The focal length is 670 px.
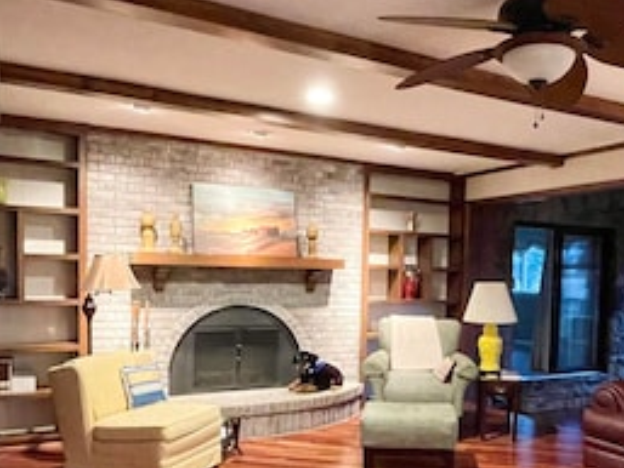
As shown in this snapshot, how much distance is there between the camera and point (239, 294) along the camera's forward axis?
5781 millimetres

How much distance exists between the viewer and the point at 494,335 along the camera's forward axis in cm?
521

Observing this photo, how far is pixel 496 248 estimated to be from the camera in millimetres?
6908

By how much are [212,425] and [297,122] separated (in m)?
2.10

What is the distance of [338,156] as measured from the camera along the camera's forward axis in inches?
240

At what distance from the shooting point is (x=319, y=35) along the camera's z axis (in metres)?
3.07

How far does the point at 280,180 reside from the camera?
5.99 m

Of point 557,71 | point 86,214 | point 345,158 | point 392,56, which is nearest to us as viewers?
point 557,71

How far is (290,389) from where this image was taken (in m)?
5.69

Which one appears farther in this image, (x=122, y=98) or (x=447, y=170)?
(x=447, y=170)

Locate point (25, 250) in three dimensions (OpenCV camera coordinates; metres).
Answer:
(-2.02, 0.16, 5.10)

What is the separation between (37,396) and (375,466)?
2.57 metres

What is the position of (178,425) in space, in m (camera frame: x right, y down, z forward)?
(-0.76, 1.14, 3.92)

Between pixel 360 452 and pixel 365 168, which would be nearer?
pixel 360 452

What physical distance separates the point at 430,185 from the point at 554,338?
94.5 inches

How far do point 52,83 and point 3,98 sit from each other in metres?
0.99

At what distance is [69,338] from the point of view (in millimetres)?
5271

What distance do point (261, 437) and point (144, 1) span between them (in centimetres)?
347

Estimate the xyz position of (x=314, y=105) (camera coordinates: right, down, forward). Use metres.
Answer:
(0.05, -0.81, 4.49)

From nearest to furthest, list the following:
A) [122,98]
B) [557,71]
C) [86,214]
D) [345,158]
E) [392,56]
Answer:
1. [557,71]
2. [392,56]
3. [122,98]
4. [86,214]
5. [345,158]

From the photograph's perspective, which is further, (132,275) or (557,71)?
(132,275)

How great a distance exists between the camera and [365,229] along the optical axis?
20.7 ft

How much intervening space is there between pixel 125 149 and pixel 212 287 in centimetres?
127
